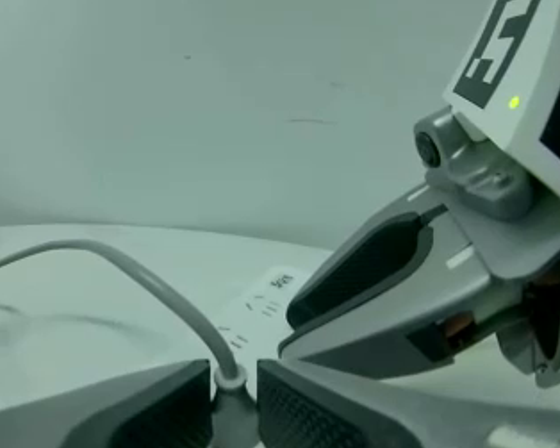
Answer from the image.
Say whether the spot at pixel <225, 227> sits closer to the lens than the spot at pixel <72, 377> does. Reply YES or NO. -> NO
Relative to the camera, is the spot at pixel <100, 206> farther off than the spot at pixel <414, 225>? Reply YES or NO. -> YES
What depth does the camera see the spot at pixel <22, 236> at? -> Looks like 0.315 m.
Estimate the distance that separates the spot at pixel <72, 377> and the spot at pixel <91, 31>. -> Close to 0.453 m.
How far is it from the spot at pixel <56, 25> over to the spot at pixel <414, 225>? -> That's roughly 0.545 m.
